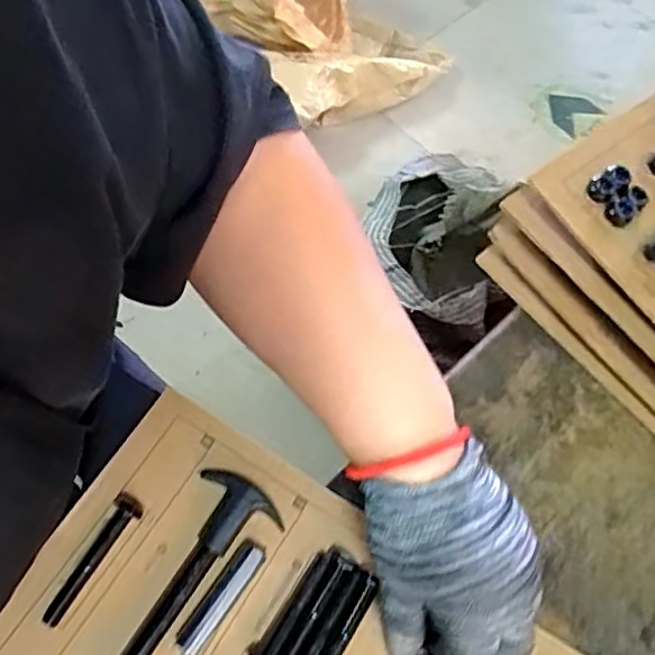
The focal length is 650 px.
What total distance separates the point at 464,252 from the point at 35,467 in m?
0.73

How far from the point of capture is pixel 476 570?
297mm

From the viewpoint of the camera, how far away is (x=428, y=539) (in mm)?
302

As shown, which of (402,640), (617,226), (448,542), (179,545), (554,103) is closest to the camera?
(448,542)

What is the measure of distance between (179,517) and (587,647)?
25.2 centimetres

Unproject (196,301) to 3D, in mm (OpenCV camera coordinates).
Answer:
(-111, -21, 548)

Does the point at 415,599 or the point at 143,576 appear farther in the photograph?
the point at 143,576

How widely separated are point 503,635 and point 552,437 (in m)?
0.16

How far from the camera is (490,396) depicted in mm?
443

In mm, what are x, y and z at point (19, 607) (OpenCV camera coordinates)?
(-166, 150, 334)

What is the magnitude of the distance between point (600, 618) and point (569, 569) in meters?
0.03

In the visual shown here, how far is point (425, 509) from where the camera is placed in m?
0.31

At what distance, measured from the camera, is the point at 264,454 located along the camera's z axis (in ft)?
1.31

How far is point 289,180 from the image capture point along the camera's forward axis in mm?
339

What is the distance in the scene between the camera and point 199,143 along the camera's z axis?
308 millimetres

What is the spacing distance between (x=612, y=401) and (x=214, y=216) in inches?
12.01

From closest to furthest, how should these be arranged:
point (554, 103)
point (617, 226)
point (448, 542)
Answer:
1. point (448, 542)
2. point (617, 226)
3. point (554, 103)

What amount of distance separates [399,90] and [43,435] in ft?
4.43

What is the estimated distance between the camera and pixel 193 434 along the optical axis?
399 mm

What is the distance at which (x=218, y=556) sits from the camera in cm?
36.0

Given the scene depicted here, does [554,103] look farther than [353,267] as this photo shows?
Yes

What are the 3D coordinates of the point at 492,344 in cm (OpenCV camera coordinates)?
(11.8, 1.3, 47.2)

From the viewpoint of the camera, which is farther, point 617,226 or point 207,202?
point 617,226
